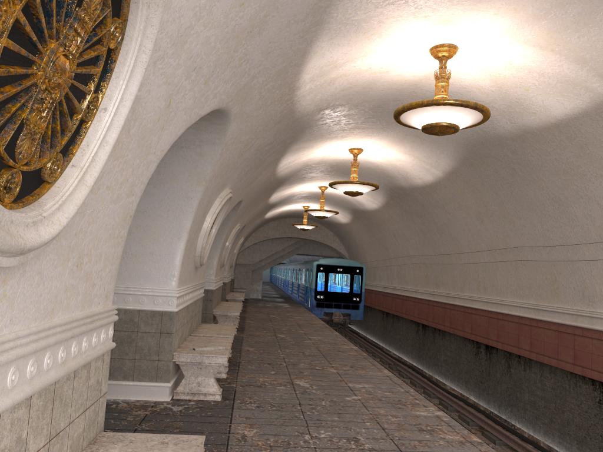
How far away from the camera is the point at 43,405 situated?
2152 millimetres

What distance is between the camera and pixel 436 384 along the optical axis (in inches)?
490

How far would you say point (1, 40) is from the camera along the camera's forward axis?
130 centimetres

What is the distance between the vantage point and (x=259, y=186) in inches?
433

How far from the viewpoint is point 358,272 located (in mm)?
21039

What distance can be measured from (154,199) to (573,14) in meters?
4.45

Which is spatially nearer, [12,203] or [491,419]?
[12,203]

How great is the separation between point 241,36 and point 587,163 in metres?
5.04

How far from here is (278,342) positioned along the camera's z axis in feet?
35.9

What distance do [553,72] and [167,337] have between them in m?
5.08

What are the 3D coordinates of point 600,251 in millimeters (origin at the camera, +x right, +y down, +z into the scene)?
(4013, 344, 7012)

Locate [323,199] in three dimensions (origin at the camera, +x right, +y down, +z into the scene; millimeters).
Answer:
(641, -778, 15170)

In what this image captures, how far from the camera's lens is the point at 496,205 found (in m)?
9.23

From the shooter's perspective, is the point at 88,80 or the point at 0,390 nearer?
the point at 0,390

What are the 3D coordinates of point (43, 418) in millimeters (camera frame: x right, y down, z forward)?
(-1066, 796, 2156)

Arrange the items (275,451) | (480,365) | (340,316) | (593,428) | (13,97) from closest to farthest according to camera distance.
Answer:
(13,97) → (275,451) → (593,428) → (480,365) → (340,316)

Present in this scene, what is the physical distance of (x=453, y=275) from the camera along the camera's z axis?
12299 mm

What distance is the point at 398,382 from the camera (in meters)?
7.57

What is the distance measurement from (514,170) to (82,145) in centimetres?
726

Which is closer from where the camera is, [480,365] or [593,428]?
[593,428]

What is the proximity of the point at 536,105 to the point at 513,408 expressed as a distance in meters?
5.78

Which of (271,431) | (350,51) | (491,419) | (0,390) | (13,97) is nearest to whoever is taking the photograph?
(0,390)

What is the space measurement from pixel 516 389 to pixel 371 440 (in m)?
5.65
